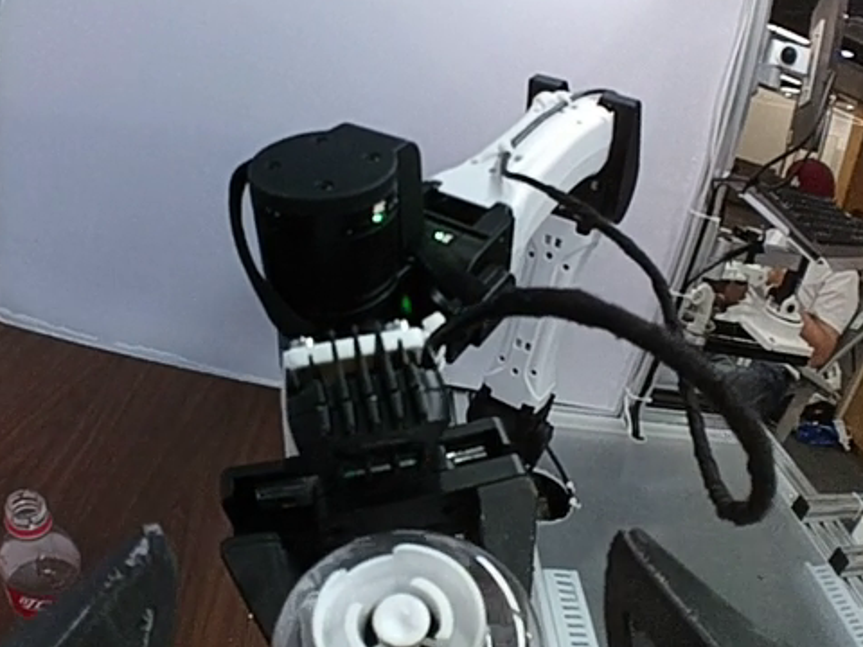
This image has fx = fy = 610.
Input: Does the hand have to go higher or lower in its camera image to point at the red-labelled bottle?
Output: down
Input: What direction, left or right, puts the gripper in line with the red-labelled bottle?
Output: left
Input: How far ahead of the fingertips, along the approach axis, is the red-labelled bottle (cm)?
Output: 14.2 centimetres
